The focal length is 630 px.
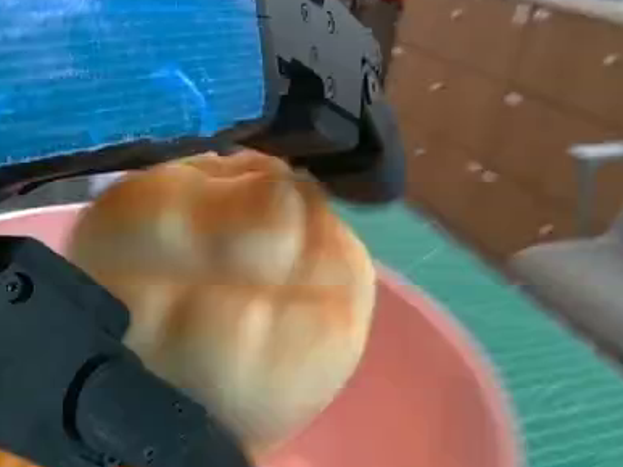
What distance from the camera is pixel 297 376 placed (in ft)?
0.38

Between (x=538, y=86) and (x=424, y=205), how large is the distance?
2.048ft

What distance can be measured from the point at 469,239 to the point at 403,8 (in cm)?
93.1

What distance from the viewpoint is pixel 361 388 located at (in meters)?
0.23

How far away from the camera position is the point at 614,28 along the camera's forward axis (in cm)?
176.8

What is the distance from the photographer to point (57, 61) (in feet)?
0.20

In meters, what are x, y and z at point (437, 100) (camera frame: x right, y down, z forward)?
(0.452, -0.482, 2.333)

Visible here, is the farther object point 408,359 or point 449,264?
point 449,264

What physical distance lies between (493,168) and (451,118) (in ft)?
0.85

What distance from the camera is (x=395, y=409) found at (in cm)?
22.4

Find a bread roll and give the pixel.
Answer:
[237,289]

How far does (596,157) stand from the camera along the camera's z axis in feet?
4.13

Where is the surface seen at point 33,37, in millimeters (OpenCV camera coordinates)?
(-27, -19, 60)

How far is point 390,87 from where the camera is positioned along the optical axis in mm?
2543

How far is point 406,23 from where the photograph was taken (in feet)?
8.02

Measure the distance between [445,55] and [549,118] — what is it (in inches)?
20.06
